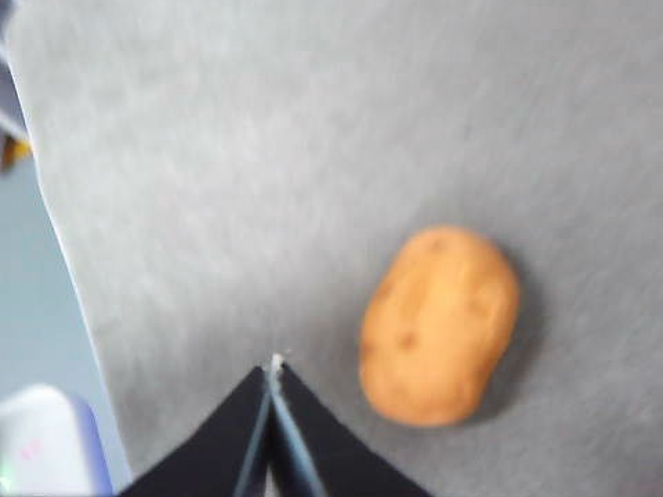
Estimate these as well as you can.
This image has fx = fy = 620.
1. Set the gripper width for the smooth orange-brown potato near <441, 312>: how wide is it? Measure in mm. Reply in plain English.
The real width of the smooth orange-brown potato near <441, 312> is roughly 58 millimetres.
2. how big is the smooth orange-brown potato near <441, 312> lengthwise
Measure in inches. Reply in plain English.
Tip to tip, the smooth orange-brown potato near <441, 312> measures about 3 inches.
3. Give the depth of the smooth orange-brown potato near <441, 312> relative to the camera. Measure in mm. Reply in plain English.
The smooth orange-brown potato near <441, 312> sits 256 millimetres from the camera.
